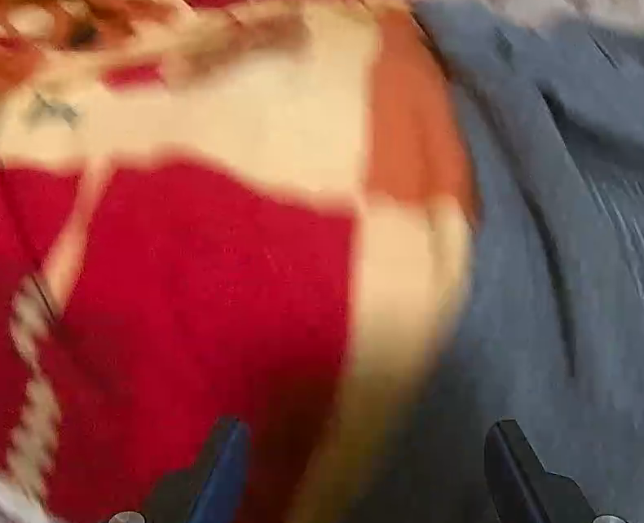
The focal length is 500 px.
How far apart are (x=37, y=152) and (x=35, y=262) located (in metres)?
0.085

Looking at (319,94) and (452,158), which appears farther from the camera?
(319,94)

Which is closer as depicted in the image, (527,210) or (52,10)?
(527,210)

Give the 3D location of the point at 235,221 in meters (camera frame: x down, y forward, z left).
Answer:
(-0.016, 0.200, 0.035)

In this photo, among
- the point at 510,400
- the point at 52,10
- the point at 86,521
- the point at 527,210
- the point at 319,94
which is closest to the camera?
the point at 86,521

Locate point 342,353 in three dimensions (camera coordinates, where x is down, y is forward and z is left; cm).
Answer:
(3.1, 16.5, -0.7)

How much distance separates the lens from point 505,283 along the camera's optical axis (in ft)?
0.608

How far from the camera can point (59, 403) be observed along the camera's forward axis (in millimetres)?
146

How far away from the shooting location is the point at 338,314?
0.575 feet

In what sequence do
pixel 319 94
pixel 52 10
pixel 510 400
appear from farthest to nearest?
pixel 52 10, pixel 319 94, pixel 510 400

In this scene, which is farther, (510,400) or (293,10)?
(293,10)

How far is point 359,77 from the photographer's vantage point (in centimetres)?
29.8

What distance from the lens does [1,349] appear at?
15.4 cm

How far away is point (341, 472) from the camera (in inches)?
5.64

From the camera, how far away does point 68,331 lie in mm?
162

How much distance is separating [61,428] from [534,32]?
490mm

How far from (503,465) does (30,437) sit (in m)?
0.144

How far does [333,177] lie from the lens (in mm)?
224

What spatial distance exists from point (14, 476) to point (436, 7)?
1.332ft

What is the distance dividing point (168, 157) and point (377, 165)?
98 mm

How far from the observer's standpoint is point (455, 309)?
0.584 ft

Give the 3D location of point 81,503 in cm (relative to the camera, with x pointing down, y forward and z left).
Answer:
(7.2, 12.9, 7.6)

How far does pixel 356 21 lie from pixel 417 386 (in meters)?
0.338
